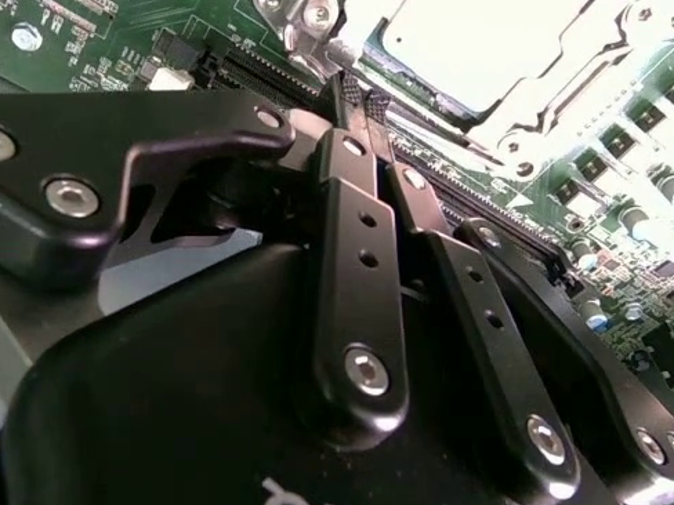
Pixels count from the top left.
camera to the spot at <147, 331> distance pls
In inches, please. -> Around 2.7 inches.
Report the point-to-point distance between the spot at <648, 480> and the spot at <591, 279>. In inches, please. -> approx 5.1 inches
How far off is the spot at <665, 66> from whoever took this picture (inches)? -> It's about 6.2 inches away.
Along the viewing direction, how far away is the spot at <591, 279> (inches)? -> Roughly 8.2 inches from the viewpoint.
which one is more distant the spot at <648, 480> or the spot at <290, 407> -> The spot at <648, 480> is more distant.
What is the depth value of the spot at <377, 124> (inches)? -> Depth: 5.8 inches.
